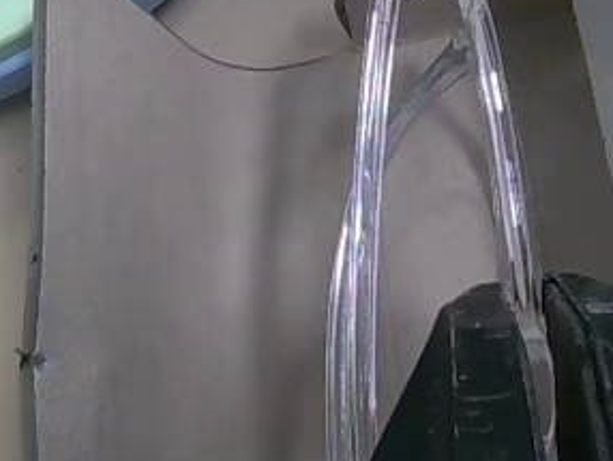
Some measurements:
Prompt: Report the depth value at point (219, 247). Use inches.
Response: Approximately 6.0 in.

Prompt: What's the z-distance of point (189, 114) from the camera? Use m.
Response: Approximately 0.153 m.

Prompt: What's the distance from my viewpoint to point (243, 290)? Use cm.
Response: Approximately 15.2 cm.

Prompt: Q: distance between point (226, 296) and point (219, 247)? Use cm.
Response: Approximately 0.9 cm.

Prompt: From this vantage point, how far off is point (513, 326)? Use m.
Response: Approximately 0.082 m.

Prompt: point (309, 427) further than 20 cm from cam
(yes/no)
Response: No.

